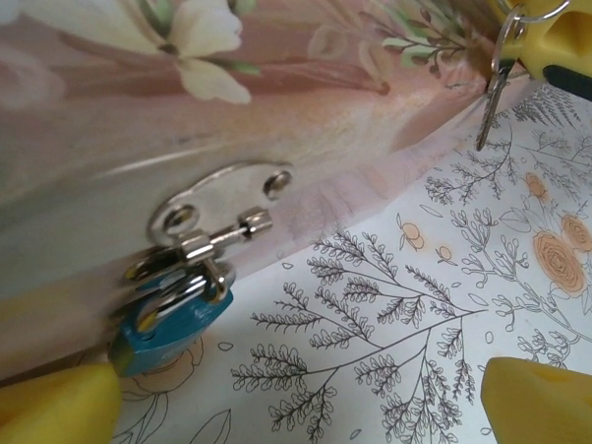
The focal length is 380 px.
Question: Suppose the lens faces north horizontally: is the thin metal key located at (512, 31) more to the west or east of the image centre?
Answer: east

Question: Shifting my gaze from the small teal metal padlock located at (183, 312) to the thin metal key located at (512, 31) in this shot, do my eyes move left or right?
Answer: right

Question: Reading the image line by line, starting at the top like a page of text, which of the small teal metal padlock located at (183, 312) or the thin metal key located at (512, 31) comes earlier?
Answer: the thin metal key

